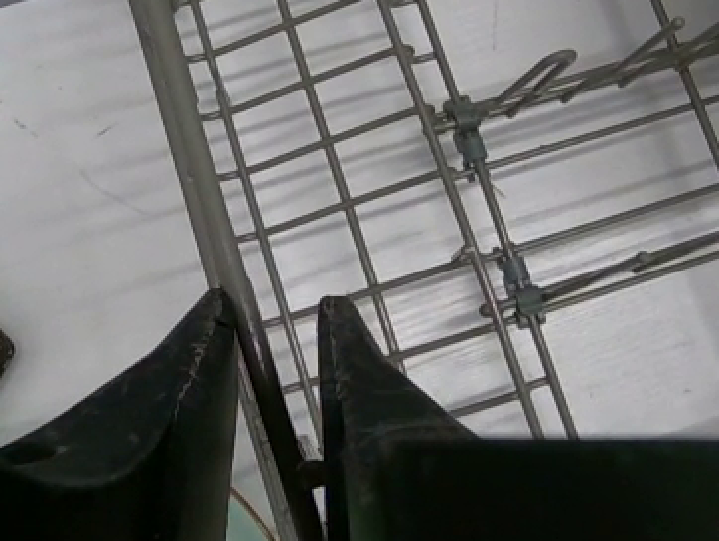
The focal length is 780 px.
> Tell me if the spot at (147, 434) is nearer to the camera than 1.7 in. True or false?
False
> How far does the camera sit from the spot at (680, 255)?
About 15.3 in
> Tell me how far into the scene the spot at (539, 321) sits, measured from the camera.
About 14.5 in
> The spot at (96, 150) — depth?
About 14.9 in
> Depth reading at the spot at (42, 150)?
About 14.9 in
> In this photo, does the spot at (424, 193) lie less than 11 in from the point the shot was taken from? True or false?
False
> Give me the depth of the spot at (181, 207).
About 14.9 in
